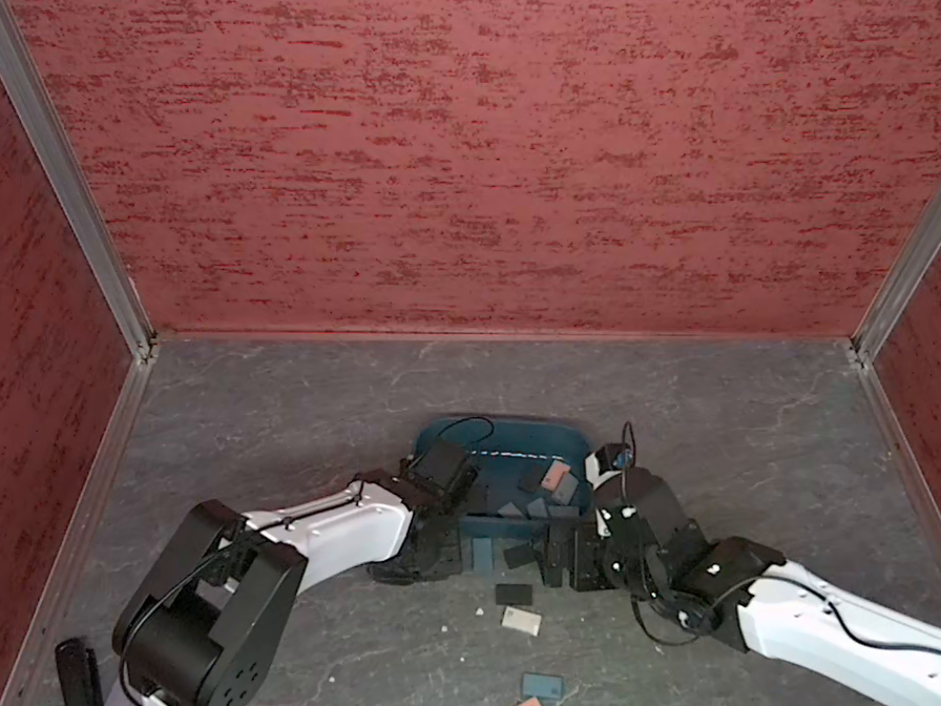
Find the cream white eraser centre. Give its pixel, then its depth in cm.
(519, 618), 93.0 cm
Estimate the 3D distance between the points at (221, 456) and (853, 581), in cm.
86.9
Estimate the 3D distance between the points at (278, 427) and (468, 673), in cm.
46.3
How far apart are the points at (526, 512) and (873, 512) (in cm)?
47.4
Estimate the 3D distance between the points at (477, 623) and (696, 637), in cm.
37.7
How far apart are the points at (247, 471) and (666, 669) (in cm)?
61.7
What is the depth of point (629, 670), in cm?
89.7
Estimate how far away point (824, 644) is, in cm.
53.1
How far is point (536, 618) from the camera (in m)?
0.93
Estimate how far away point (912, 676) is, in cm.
48.5
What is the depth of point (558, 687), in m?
0.87
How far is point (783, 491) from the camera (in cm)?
106.0
